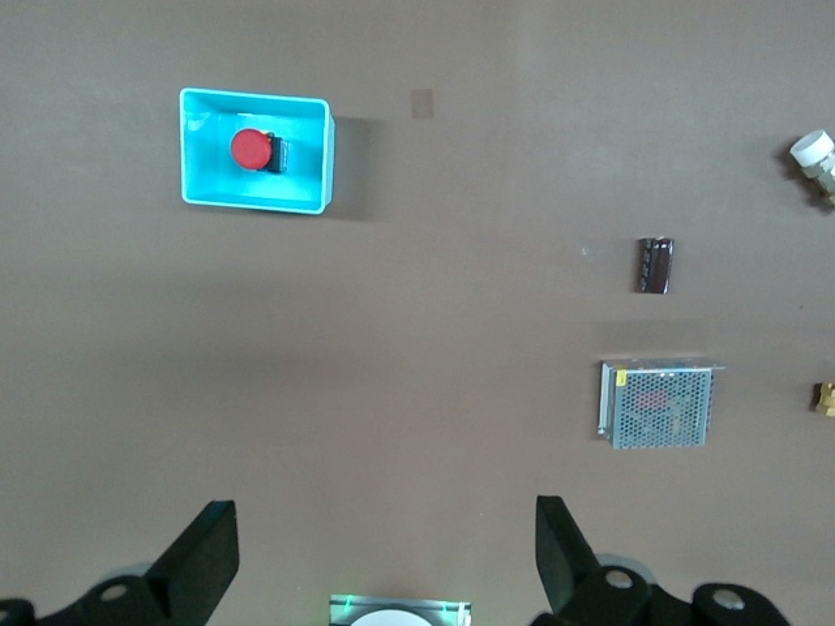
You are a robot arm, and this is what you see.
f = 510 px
Operator: fingertips to the red button located at (x=251, y=144), full move in tool frame pls
a: right by 152 millimetres; down by 200 millimetres; forward by 332 millimetres
b: left by 152 millimetres; down by 200 millimetres; forward by 332 millimetres
c: left by 152 millimetres; up by 200 millimetres; forward by 332 millimetres
d: right by 152 millimetres; up by 200 millimetres; forward by 332 millimetres
Robot: c
